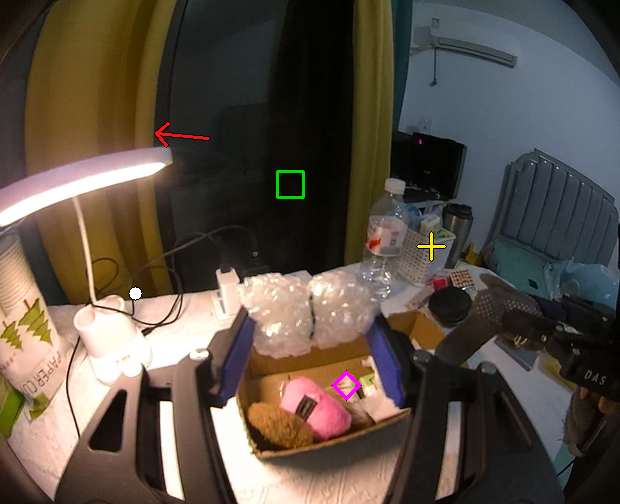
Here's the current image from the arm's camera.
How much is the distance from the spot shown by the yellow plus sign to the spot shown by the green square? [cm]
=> 66 centimetres.
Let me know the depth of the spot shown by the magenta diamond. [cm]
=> 24 centimetres.
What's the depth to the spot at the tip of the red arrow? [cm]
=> 47 centimetres.
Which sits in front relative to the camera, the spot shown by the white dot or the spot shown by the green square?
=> The spot shown by the white dot.
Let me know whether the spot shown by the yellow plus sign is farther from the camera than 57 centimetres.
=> No.
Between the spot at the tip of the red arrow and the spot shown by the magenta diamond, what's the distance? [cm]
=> 68 centimetres.
